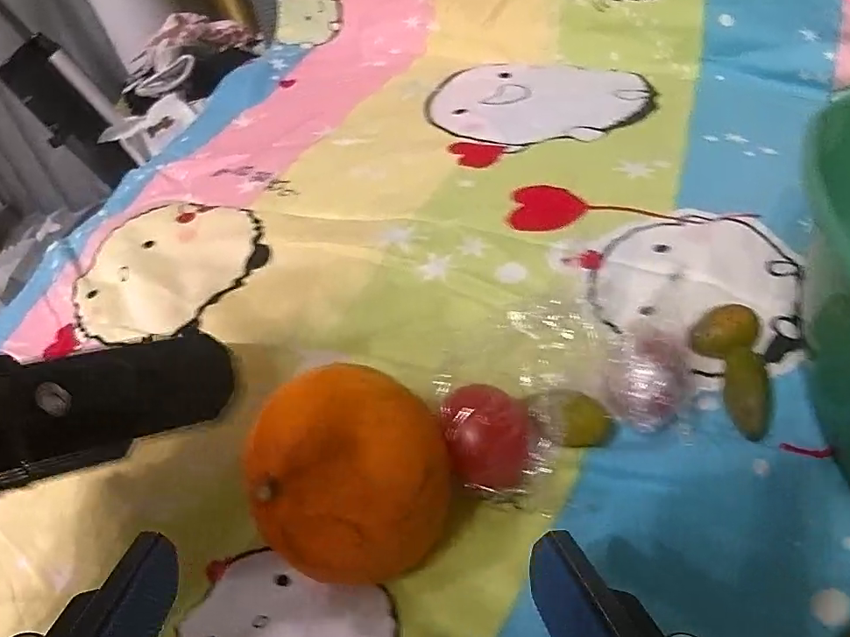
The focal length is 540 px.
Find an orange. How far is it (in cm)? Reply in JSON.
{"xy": [348, 480], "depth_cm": 13.4}
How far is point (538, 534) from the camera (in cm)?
15.5
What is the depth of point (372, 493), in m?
0.133
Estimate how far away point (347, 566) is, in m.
0.139
